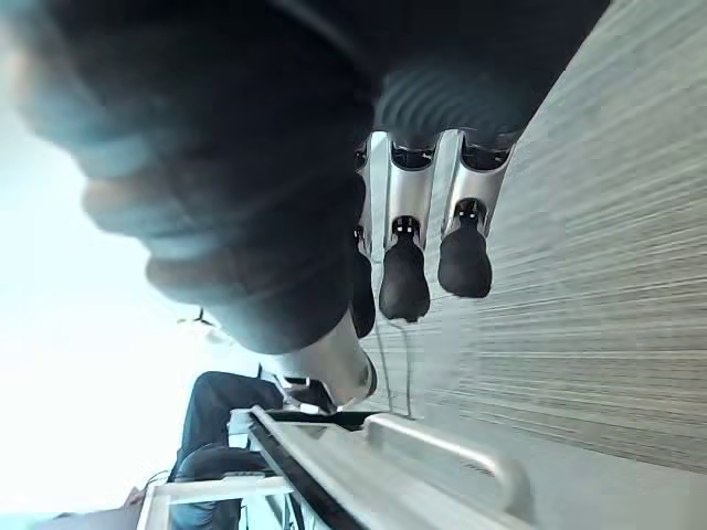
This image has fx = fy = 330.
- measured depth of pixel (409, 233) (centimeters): 13.4
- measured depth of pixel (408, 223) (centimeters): 13.4
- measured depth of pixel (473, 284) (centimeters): 11.7
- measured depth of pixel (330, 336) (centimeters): 8.0
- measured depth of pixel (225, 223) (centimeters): 6.8
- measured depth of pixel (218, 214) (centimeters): 6.7
